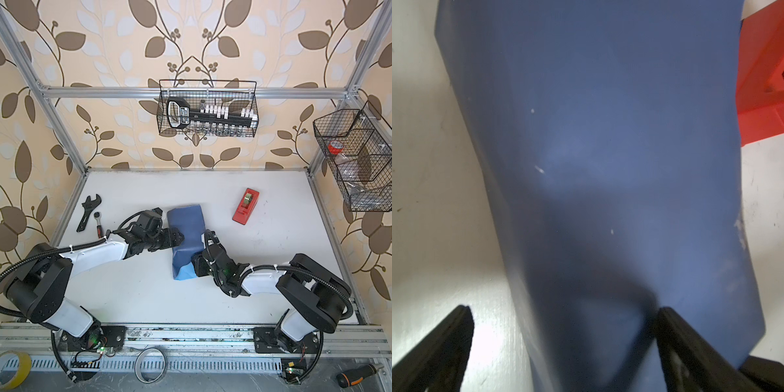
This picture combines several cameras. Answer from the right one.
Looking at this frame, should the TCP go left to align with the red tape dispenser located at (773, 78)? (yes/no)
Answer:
no
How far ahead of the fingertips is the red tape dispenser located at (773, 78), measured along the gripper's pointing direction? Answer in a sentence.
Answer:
For the fingertips to be even with the red tape dispenser located at (773, 78), the arm must advance 19 centimetres.
